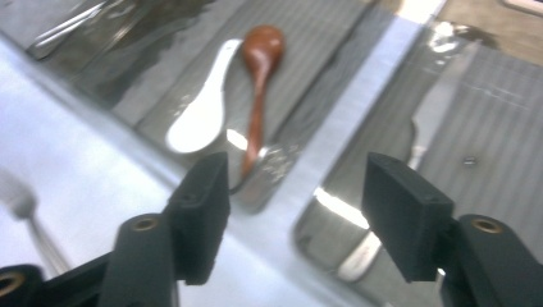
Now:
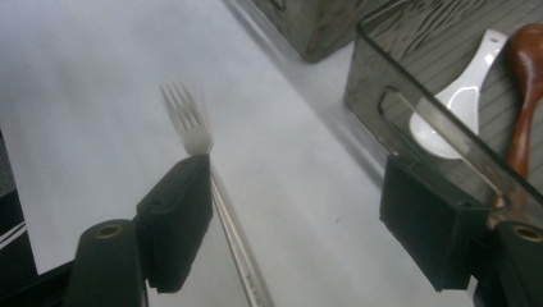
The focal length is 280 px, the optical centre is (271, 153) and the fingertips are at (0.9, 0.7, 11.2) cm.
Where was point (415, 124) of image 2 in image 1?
[173, 134]
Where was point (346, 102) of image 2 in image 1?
[137, 131]
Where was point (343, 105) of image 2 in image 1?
[135, 134]
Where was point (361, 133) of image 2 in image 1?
[152, 151]
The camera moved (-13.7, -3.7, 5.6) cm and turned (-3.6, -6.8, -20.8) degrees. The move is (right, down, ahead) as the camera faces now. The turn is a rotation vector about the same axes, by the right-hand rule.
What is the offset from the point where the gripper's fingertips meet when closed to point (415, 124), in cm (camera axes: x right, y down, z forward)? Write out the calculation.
In image 1: (173, 134)
Lens distortion: small
With the camera's turn undone = (173, 134) rotated by (3.6, 6.8, 20.8) degrees = (223, 90)
Disparity in x = 223 − 415 = -192 px
Pixels from centre = 223 − 271 = -48 px
Depth = (focal length × move right − pixels from centre × move ahead) / disparity = (280 × (-13.7) − (-48) × 5.6) / (-192) = (-3836 − (-268.8)) / (-192) = -3567.2 / (-192) = 18.6 cm
Right of the camera = (x − centre x) × depth / focal length = (415 − 271) × 18.6 / 280 = 9.6 cm
Down from the camera = (y − centre y) × depth / focal length = (124 − 153) × 18.6 / 280 = -1.9 cm
From the fingertips = (right, down, depth) − fingertips = (9.6, -1.9, 18.6) − (0.9, 0.7, 11.2) = (8.7, -2.6, 7.4) cm
Between the fingers? no
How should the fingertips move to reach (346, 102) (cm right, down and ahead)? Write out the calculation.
In image 1: (137, 131)
Lens distortion: small
With the camera's turn undone = (137, 131) rotated by (3.6, 6.8, 20.8) degrees = (193, 76)
Disparity in x = 193 − 346 = -153 px
Pixels from centre = 193 − 271 = -78 px
Depth = (focal length × move right − pixels from centre × move ahead) / disparity = (280 × (-13.7) − (-78) × 5.6) / (-153) = (-3836 − (-436.8)) / (-153) = -3399.2 / (-153) = 22.2 cm
Right of the camera = (x − centre x) × depth / focal length = (346 − 271) × 22.2 / 280 = 5.9 cm
Down from the camera = (y − centre y) × depth / focal length = (102 − 153) × 22.2 / 280 = -4.0 cm
From the fingertips = (right, down, depth) − fingertips = (5.9, -4.0, 22.2) − (0.9, 0.7, 11.2) = (5.0, -4.7, 11.0) cm
Between the fingers? no
